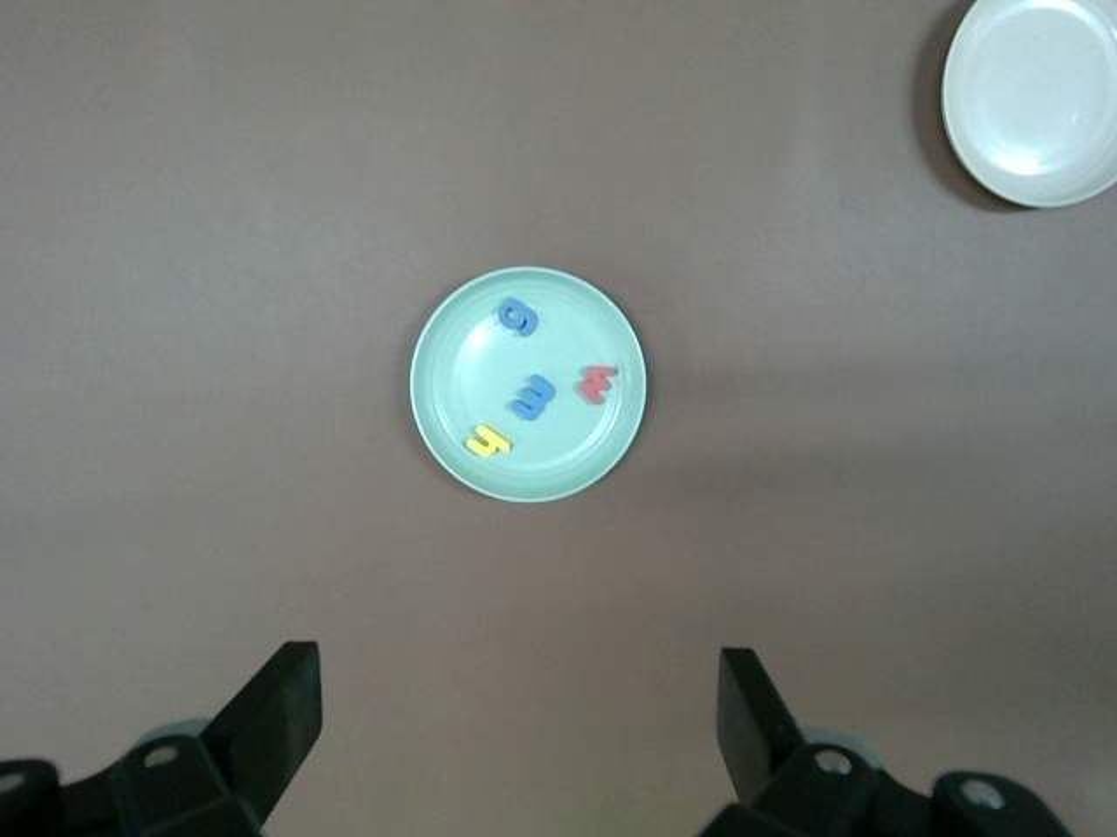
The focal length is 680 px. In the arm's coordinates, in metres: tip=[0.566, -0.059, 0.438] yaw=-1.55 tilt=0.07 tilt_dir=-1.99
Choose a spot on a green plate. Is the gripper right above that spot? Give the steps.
Green plate: at (529, 375)
Going straight down, the gripper lands at: (520, 437)
Error right in the picture ~ 0.009 m
Error up in the picture ~ 0.055 m
Picture right, in the arm's axes = (cos(yaw), sin(yaw)) = (cos(-1.55), sin(-1.55)) = (0.021, -1.000)
Picture up, in the arm's axes = (-sin(yaw), cos(yaw)) = (1.000, 0.021)
Move = error right * picture right + error up * picture up = 0.009 * (0.021, -1.000) + 0.055 * (1.000, 0.021) = (0.055, -0.008) m
Goal = tip + move = (0.566, -0.059) + (0.055, -0.008) = (0.621, -0.067) m
Distance to move = sqrt(0.055**2 + (-0.008)**2) = 0.056 m
Lined up (within 0.02 m)? 0.056 >= 0.02, so no
